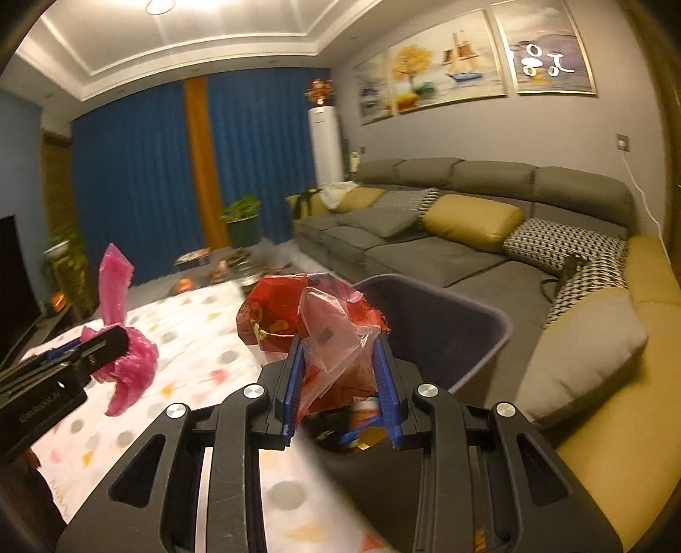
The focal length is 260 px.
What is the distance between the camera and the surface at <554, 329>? 438 mm
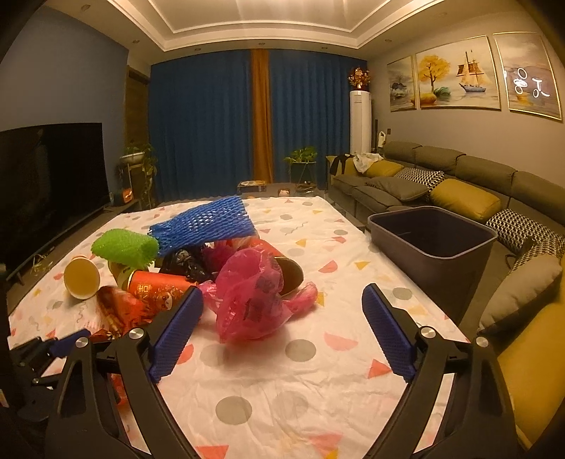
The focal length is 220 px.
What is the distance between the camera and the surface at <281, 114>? 3007 mm
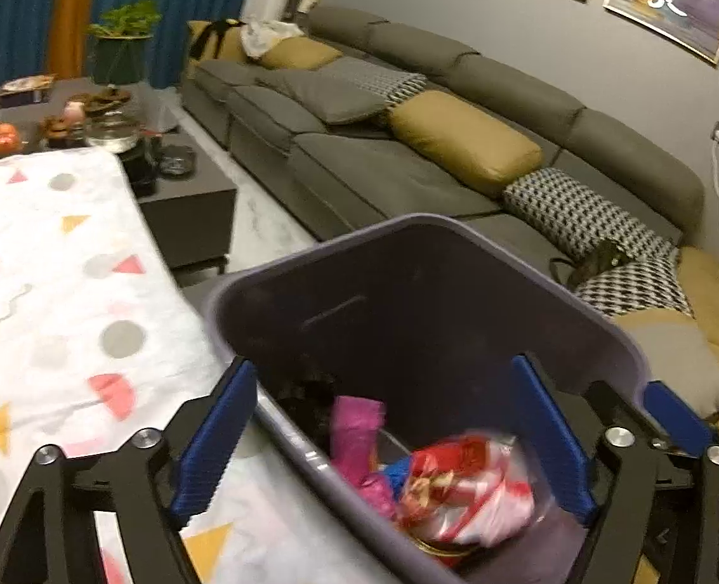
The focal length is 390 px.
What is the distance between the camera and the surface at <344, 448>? 241 mm
